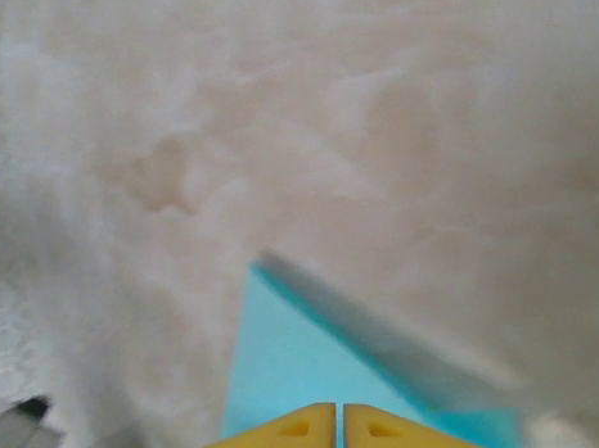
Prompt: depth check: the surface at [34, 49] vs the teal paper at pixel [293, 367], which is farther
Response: surface at [34, 49]

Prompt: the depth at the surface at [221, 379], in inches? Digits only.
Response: 7.0

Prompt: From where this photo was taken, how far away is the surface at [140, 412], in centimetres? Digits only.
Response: 23.3

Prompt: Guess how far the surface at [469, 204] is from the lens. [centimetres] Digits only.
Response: 10.0

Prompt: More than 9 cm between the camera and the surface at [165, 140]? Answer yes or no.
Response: yes

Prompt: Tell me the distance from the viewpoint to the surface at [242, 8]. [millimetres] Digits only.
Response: 145

